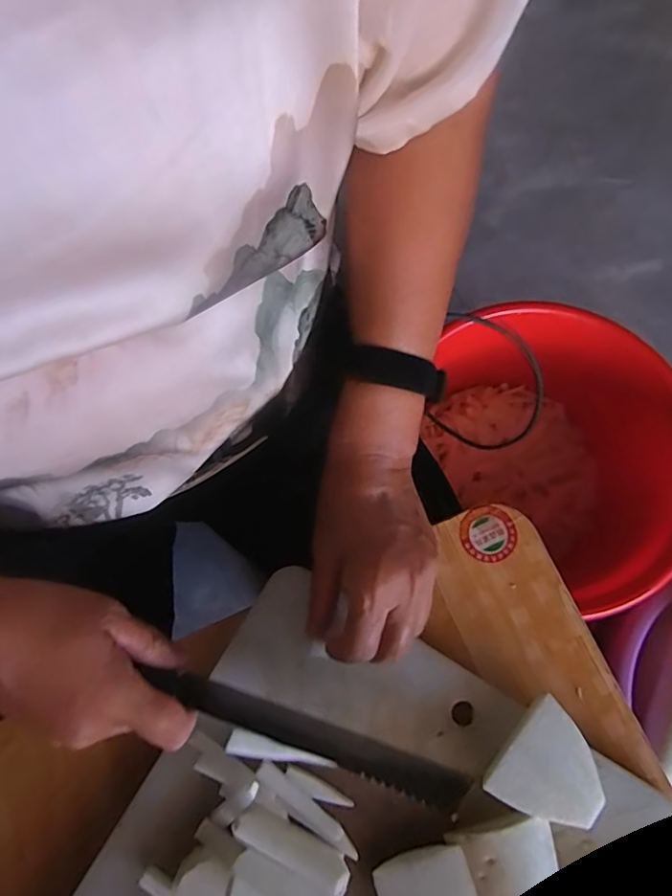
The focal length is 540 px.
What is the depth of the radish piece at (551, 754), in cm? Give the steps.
Opposite edges: (508, 740), (605, 805)
Real span ≈ 7.1 cm
Span in the image = √((605 - 508)² + (805 - 740)²) = 117 px
Distance from the camera = focal length · real span / span in the image = 540 · 7.1 / 117 = 32.8 cm
